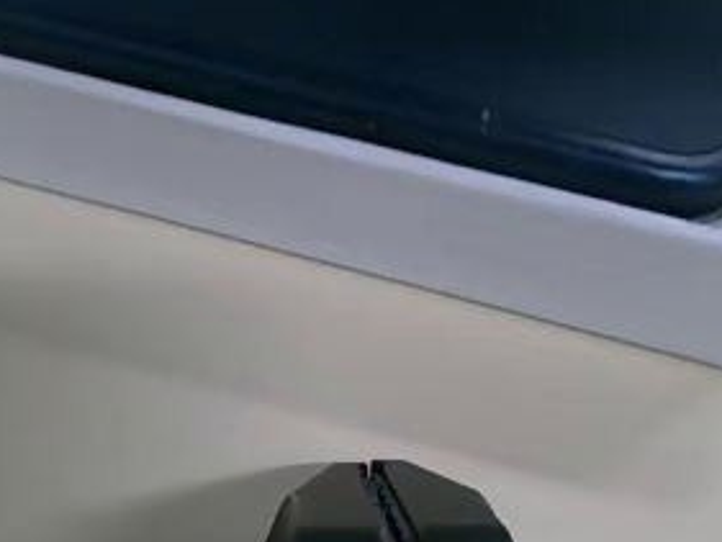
the shallow white box @ column 227, row 173 camera depth: 110 millimeters
estimated 3D distance, pixel column 201, row 42 to the shallow white box @ column 227, row 173: 15 millimeters
Distance (pixel column 73, row 301, pixel column 222, row 491): 28 millimeters
